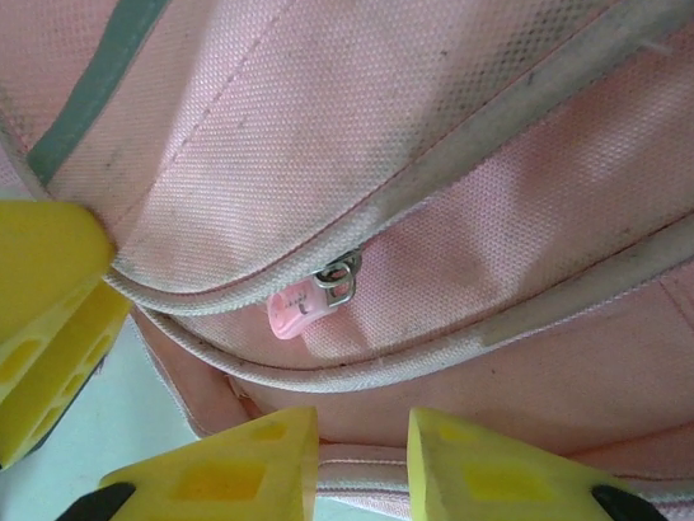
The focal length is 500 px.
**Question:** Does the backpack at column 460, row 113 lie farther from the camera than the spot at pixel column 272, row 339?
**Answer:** nope

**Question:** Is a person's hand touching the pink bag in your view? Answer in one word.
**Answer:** No

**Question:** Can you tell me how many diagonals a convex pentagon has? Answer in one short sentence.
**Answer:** A convex pentagon has five diagonals.

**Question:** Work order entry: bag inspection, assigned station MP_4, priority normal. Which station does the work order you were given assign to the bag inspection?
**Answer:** Station MP_4

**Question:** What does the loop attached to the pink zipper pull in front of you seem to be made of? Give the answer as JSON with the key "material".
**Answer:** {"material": "metal"}

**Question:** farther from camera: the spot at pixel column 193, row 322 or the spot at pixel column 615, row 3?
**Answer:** the spot at pixel column 193, row 322

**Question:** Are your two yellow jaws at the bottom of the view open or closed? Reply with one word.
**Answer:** Open

